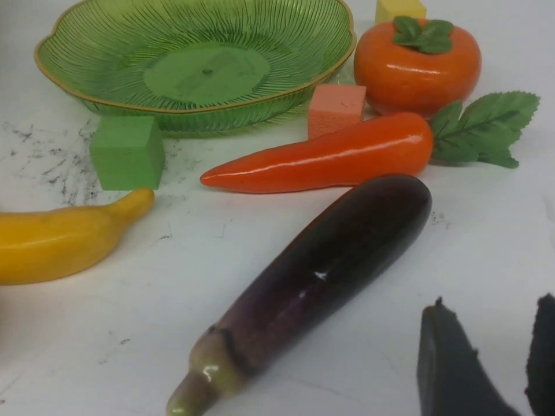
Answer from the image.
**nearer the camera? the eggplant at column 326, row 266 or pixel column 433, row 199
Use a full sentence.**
Looking at the eggplant at column 326, row 266 and pixel column 433, row 199, the camera sits closer to the eggplant at column 326, row 266.

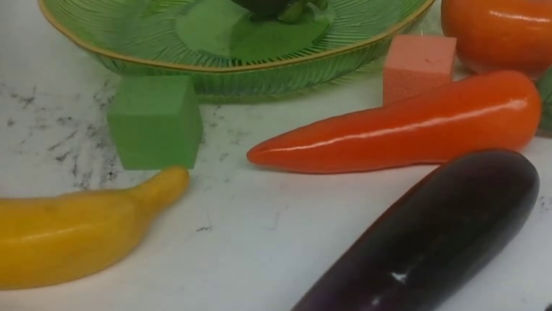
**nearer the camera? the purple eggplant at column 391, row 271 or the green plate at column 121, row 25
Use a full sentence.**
Looking at the purple eggplant at column 391, row 271 and the green plate at column 121, row 25, the camera sits closer to the purple eggplant.

